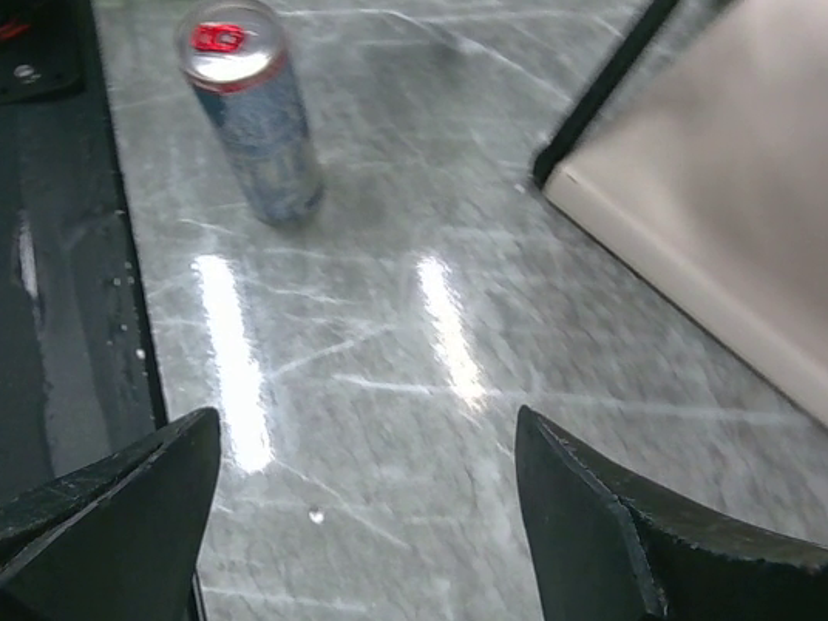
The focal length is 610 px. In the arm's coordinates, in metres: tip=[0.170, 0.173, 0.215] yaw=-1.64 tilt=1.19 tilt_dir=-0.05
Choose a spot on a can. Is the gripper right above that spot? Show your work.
Can: pixel (230, 42)
Spot straight below the gripper: (397, 495)
Gap right in the image: about -0.073 m
Gap up in the image: about 0.196 m
Image right, in the arm's axes = (cos(yaw), sin(yaw)) = (cos(-1.64), sin(-1.64)) = (-0.069, -0.998)
Image up, in the arm's axes = (-sin(yaw), cos(yaw)) = (0.998, -0.069)
Move = gap right * image right + gap up * image up = -0.073 * (-0.069, -0.998) + 0.196 * (0.998, -0.069) = (0.201, 0.059) m
New position = tip + move = (0.170, 0.173) + (0.201, 0.059) = (0.371, 0.232) m
Distance to move = sqrt(0.201^2 + 0.059^2) = 0.209 m
Lined up (within 0.02 m)? 0.209 >= 0.02, so no
